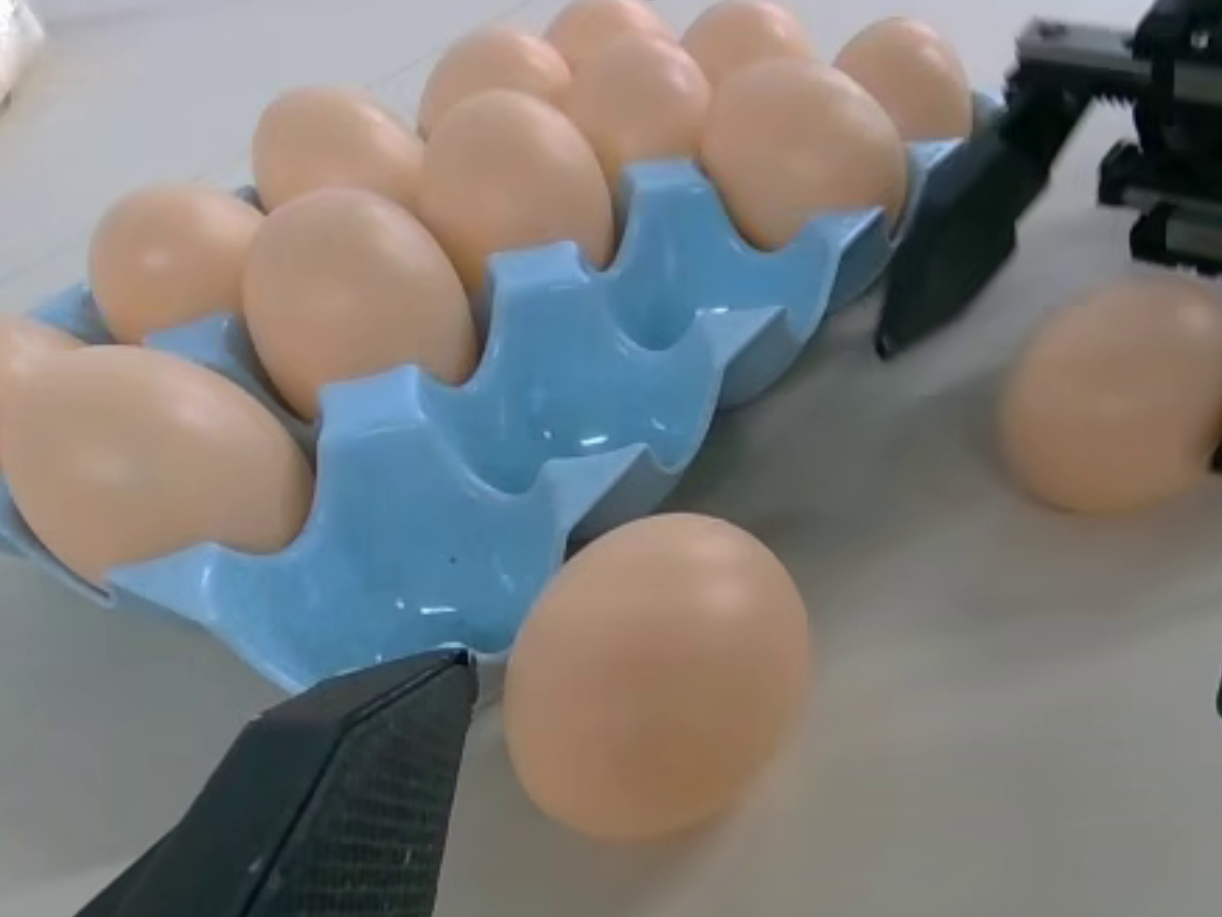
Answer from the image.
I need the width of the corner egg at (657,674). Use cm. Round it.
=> 4 centimeters
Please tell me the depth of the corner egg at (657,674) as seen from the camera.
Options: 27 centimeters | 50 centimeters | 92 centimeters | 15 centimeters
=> 15 centimeters
